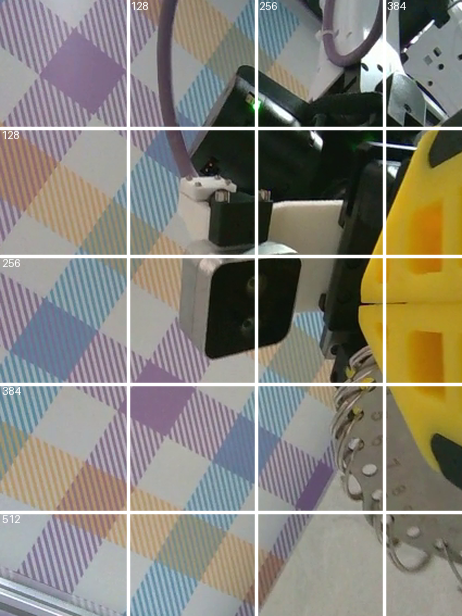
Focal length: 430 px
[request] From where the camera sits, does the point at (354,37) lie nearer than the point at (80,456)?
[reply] yes
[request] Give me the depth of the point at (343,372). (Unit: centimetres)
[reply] Depth: 18.3 cm.
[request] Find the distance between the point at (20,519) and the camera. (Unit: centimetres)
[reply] It's roughly 60.3 cm from the lens.
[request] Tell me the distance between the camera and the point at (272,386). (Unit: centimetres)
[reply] It's 72.0 cm away.
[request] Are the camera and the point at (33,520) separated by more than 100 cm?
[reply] no
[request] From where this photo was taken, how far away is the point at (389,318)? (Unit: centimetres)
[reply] The point at (389,318) sits about 7.7 cm away.
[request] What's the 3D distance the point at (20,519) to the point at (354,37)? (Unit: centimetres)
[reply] roughly 70.1 cm
